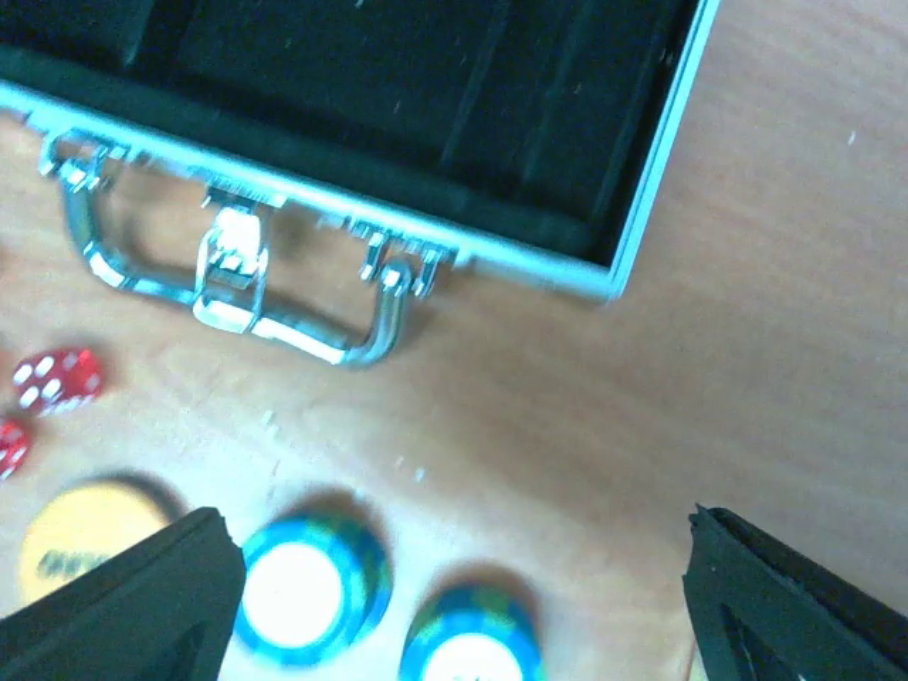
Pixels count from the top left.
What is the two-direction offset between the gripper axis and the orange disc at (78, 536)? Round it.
left: 12 cm; down: 5 cm
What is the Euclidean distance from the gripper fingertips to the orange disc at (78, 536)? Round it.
14 cm
